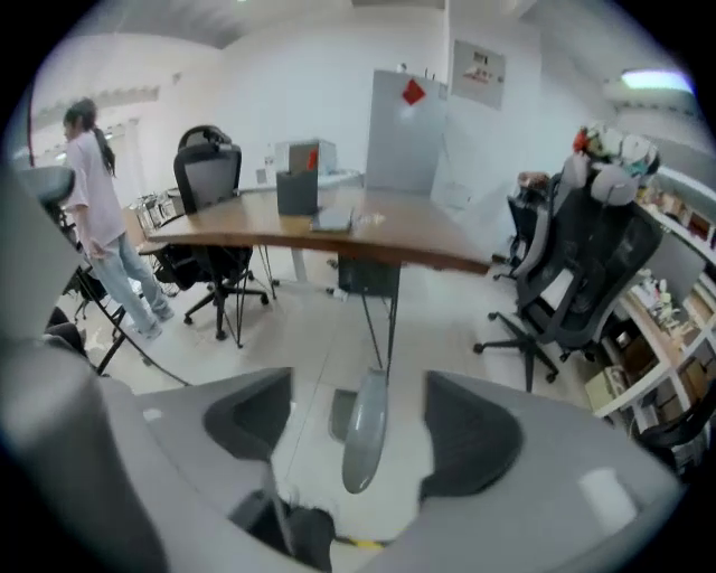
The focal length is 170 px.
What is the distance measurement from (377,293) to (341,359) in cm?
57.2

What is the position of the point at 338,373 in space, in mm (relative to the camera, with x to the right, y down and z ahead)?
(-113, 449, 813)

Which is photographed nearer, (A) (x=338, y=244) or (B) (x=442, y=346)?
(A) (x=338, y=244)

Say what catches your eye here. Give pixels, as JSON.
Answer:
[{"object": "handle", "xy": [365, 431]}]

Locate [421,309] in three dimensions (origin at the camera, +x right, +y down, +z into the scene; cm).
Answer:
(45.4, 17.0, 121.0)

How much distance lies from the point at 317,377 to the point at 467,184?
1972mm

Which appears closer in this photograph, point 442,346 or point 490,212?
point 442,346

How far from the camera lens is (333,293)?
1253 millimetres

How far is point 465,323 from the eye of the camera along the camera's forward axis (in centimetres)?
111.4

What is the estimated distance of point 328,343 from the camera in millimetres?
951

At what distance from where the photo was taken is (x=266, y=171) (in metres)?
0.803

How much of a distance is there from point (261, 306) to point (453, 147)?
6.839 ft

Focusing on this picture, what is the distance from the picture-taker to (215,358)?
765mm

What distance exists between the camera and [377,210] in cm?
41.2

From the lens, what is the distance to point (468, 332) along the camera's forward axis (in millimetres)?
1049

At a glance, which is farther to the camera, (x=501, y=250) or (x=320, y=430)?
(x=501, y=250)

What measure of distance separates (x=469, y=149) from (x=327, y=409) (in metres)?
2.170

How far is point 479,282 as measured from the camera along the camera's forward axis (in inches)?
61.02
